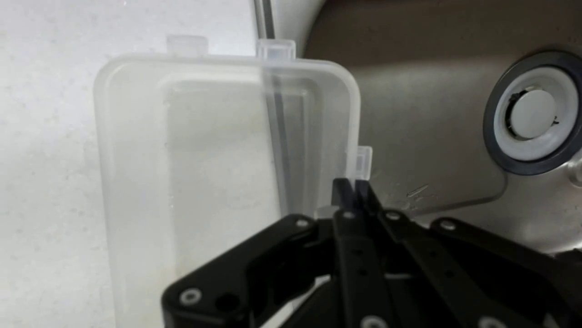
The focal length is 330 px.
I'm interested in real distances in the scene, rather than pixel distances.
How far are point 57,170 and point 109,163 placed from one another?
0.171 ft

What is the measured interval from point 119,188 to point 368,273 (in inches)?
7.54

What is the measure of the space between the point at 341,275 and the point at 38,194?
247 mm

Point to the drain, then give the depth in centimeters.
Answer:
(533, 114), 51.8 centimeters

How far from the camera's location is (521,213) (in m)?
0.54

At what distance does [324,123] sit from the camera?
0.737ft

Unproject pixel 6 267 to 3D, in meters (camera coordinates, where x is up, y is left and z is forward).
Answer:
(-0.075, 0.212, 0.246)

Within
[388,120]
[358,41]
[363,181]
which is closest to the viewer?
[363,181]

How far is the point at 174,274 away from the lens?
0.803 feet

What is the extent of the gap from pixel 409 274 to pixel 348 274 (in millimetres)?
22

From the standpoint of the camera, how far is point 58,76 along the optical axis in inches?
8.72

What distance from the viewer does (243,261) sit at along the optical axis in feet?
0.32

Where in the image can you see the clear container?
(218,172)

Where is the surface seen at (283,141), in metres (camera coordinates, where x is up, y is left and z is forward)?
(0.017, 0.007, 0.235)

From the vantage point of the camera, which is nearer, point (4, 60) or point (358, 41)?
point (4, 60)

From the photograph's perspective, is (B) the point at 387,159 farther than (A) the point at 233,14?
Yes

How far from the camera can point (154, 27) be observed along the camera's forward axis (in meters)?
0.22

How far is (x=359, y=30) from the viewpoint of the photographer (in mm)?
415

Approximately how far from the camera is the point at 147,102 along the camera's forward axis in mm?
213

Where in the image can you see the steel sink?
(422,118)
